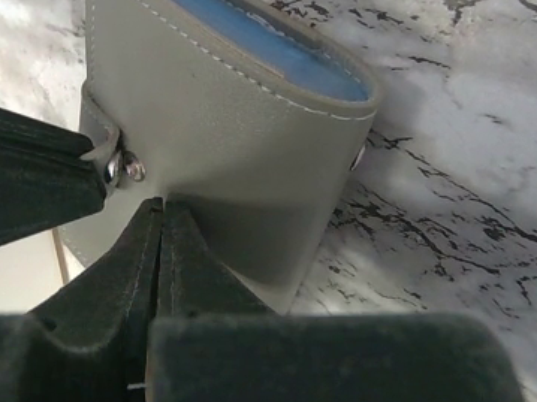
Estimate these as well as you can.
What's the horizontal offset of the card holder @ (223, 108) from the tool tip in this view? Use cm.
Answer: right: 1.2 cm
